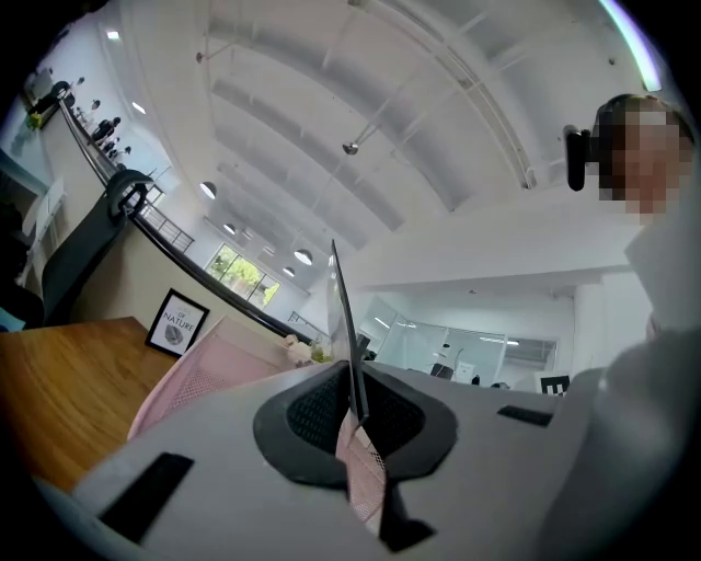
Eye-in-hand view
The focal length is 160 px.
Let me know the depth of the surface at (x=410, y=184). Report lengths in m. Tell me briefly.
The camera is 2.51 m from the surface at (x=410, y=184).
For this image, determine the depth of the surface at (x=331, y=185). Report lengths in m. Tell me briefly.
It's about 3.39 m away.
Of the two, the surface at (x=395, y=330) and the surface at (x=230, y=342), which one is farther back? Tell me briefly.
The surface at (x=395, y=330) is the more distant one.
